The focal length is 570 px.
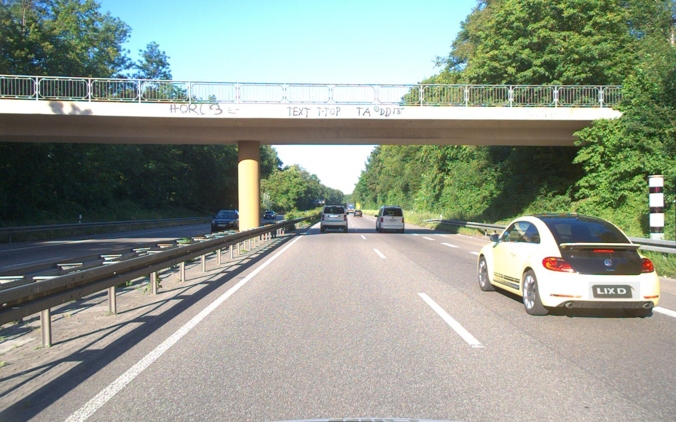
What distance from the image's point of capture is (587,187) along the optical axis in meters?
26.5

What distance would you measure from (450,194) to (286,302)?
50111mm

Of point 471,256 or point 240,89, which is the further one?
point 240,89

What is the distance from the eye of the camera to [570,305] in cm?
730

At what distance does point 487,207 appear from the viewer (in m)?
43.8

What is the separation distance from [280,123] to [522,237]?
1879 centimetres

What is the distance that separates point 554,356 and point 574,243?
2.16 m

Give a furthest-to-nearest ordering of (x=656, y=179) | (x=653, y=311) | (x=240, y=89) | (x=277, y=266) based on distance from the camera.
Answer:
(x=240, y=89) > (x=656, y=179) > (x=277, y=266) > (x=653, y=311)

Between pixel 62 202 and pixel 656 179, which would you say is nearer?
pixel 656 179

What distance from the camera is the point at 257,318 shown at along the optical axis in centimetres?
799

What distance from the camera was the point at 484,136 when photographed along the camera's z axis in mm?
28234

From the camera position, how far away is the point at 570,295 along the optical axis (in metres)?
7.27

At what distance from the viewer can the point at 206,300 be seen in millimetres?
9424

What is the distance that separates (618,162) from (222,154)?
2358 inches

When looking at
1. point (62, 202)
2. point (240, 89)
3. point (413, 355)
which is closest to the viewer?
point (413, 355)

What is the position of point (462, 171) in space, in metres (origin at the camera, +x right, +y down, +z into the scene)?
(11.06, -3.21, 52.86)

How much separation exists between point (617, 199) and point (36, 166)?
35.0m

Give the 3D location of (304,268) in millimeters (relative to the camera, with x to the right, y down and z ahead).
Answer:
(-1003, 1500, 14605)

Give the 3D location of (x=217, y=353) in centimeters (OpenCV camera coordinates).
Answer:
(-135, 149, 609)

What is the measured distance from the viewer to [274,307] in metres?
8.85

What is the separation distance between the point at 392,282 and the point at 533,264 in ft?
12.9

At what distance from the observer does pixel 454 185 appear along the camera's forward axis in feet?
186

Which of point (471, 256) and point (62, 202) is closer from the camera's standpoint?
point (471, 256)
